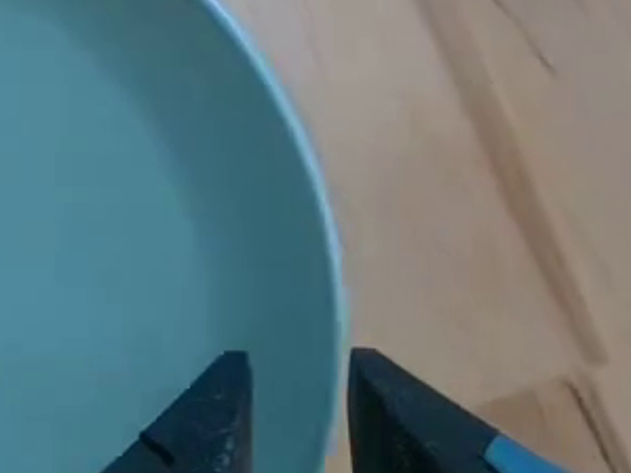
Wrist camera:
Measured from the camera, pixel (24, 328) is 6.2in away.
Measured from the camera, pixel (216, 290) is 5.8in away.
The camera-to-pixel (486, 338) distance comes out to 5.6in.
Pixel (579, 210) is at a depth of 5.4in.
